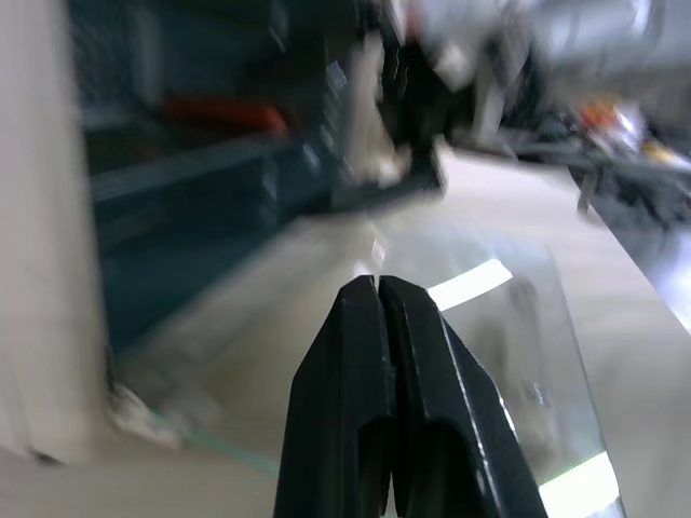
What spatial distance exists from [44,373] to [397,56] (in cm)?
20.0

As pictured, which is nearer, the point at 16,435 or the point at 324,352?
the point at 324,352

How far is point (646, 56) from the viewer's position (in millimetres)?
219

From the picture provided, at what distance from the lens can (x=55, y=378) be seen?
0.123 meters

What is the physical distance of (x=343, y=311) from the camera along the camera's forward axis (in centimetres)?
7.5

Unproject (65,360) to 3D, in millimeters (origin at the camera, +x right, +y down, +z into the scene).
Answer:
(-79, 28, 120)

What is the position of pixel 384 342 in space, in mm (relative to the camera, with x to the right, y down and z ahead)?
(6, 13, 69)

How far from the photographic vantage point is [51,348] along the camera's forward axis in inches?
4.59

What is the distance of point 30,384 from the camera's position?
124 mm

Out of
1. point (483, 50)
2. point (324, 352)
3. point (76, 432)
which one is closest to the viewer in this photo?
point (324, 352)

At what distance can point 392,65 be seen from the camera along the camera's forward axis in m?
0.217

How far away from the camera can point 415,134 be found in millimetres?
224

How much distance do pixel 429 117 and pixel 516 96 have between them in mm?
46

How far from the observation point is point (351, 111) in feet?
1.068

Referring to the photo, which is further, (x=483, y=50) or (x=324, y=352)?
(x=483, y=50)

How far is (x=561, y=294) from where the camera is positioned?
1.037 ft

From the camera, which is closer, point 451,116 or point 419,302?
point 419,302

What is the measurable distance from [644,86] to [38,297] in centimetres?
29.0

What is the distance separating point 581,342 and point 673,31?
17.7 cm

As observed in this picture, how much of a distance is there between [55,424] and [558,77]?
0.858 feet

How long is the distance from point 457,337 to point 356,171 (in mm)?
289

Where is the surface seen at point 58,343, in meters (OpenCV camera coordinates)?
(-0.079, 0.023, 0.116)

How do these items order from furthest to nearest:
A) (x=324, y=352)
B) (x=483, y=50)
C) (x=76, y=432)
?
(x=483, y=50) → (x=76, y=432) → (x=324, y=352)
